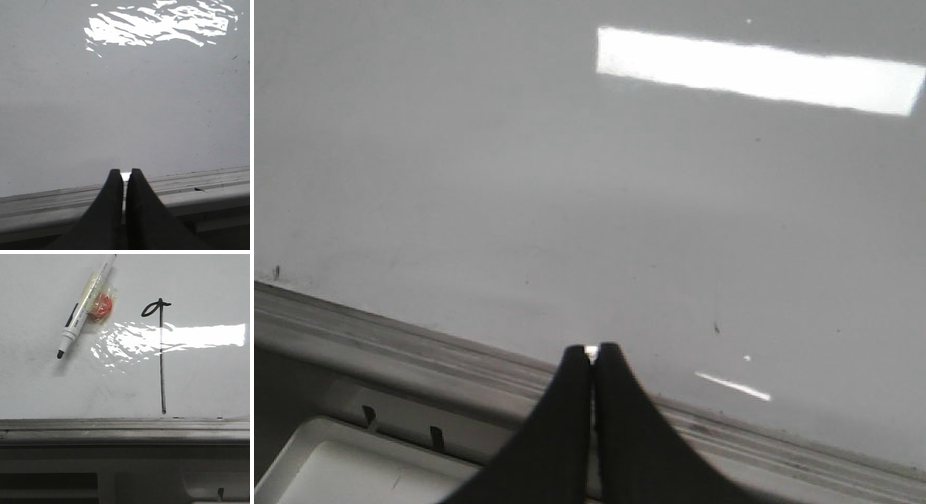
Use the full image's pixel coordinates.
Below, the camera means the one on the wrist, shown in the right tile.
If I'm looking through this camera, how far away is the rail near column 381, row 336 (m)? The rail near column 381, row 336 sits about 0.168 m away.
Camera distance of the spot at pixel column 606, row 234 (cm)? 17.2 cm or so.
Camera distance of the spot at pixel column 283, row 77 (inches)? Its depth is about 7.4 in.
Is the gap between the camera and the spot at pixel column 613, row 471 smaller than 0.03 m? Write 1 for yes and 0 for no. 0
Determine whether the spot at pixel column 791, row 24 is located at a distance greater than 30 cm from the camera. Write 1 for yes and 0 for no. 0
